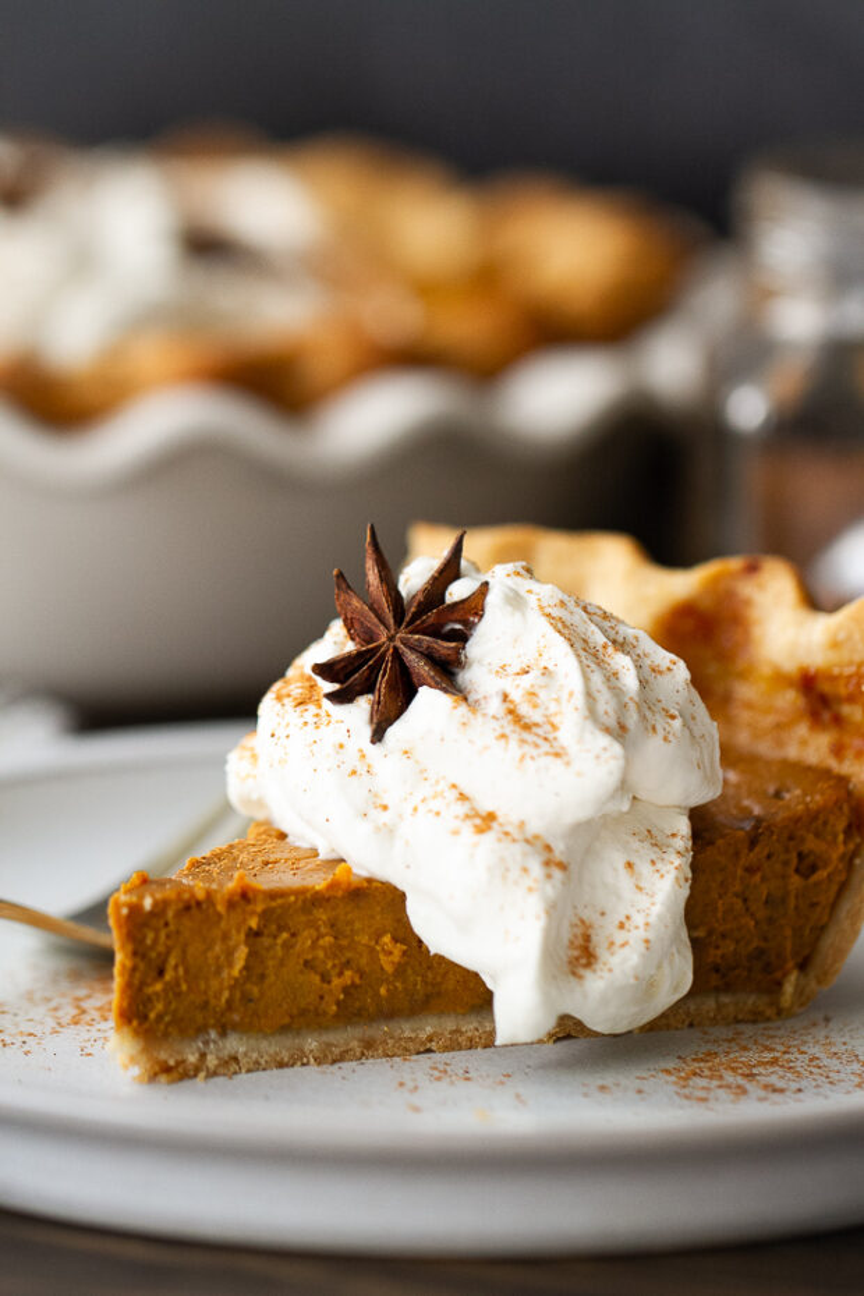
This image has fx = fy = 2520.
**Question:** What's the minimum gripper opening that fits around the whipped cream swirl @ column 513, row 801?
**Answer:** 6.2cm.

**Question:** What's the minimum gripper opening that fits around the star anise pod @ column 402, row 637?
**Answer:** 2.7cm.

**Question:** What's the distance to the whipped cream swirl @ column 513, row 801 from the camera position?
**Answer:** 32.1cm.

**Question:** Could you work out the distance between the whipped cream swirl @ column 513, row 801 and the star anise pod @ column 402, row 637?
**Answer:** 3.0cm.

